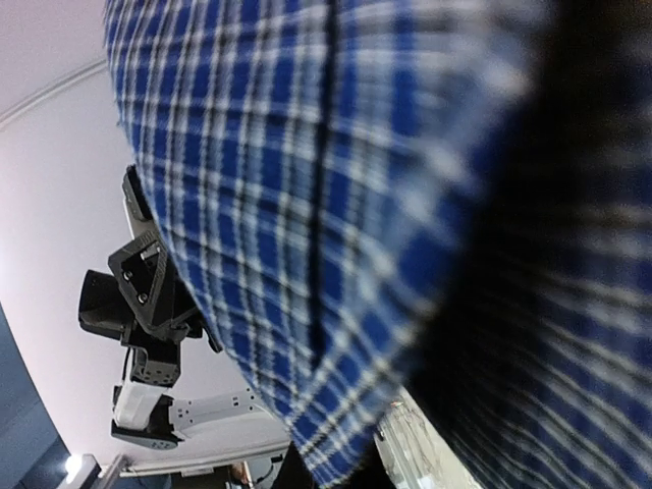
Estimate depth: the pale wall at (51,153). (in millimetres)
It's roughly 671mm from the lens.

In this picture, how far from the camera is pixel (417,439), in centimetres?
Maybe 20.0cm.

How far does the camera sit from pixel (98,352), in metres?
I'd estimate 0.740m.

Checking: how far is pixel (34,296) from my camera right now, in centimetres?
Close to 71.0cm.

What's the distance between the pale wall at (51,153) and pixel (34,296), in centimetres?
About 37.7cm.

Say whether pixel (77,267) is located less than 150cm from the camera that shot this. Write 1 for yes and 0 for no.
1

